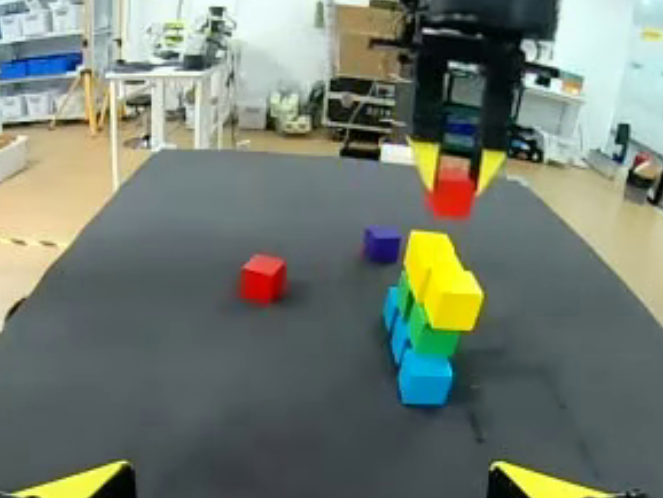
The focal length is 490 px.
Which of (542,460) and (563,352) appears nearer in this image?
(542,460)

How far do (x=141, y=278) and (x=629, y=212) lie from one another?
3977 millimetres

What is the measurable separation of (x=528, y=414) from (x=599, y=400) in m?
0.079

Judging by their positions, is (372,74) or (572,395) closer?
(572,395)

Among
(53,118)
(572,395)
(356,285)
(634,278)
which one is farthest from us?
(53,118)

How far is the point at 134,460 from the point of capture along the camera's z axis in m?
0.259

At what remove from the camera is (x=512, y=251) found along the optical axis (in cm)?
58.9

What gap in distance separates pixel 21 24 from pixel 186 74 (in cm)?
302.5

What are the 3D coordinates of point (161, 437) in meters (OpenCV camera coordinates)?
(-0.108, 0.118, 0.278)

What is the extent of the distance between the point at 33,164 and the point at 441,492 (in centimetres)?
365.4

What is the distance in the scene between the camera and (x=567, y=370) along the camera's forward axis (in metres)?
0.382

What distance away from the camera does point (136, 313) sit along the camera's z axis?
0.395 meters

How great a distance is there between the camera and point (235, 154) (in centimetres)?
82.4

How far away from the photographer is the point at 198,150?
829mm

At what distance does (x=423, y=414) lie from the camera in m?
0.323

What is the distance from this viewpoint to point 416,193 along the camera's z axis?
28.85 inches

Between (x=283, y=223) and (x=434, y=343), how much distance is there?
0.307 m

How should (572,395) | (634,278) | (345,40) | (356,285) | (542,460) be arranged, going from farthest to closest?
(345,40) > (634,278) > (356,285) > (572,395) > (542,460)

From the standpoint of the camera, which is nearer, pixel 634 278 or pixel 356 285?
pixel 356 285

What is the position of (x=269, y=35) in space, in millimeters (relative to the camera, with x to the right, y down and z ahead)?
(-540, -1907, 4000)

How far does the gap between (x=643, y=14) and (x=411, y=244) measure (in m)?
5.125

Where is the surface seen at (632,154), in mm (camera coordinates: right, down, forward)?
(3031, -1035, 4197)

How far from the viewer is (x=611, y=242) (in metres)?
2.772
